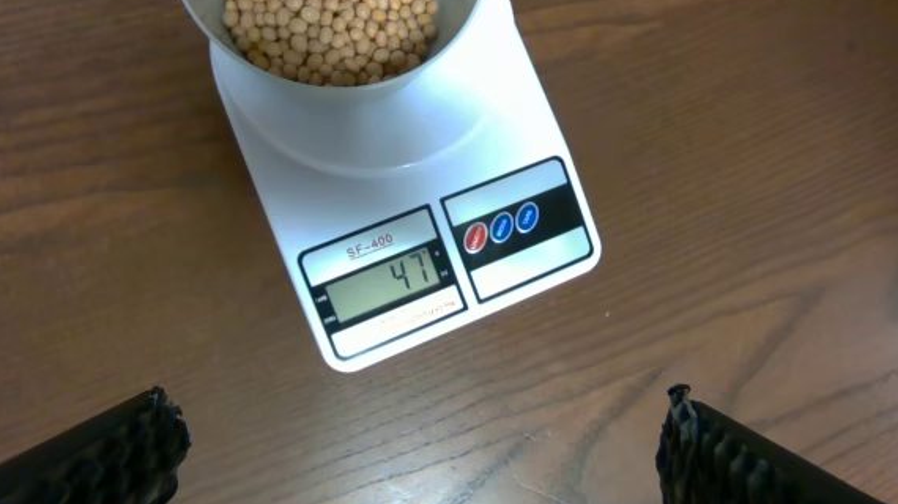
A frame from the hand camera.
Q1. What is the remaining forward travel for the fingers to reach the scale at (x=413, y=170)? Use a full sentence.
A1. Moving straight along its axis, the tool tip reaches the level of the scale at (x=413, y=170) after 158 millimetres.

